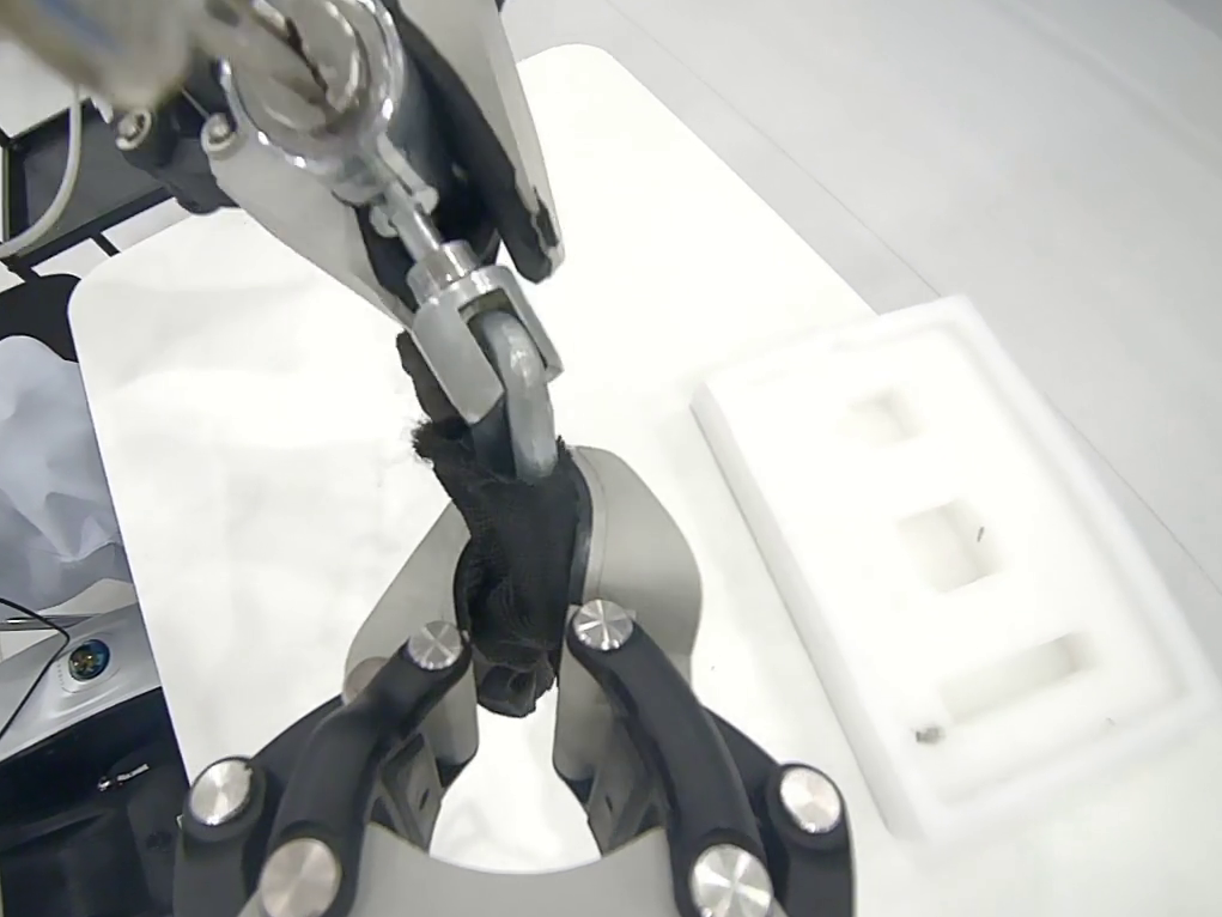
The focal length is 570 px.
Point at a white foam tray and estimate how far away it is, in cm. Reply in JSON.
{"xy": [989, 626], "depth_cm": 32.7}
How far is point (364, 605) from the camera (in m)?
0.40
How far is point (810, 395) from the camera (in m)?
0.39
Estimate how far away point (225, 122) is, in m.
0.10
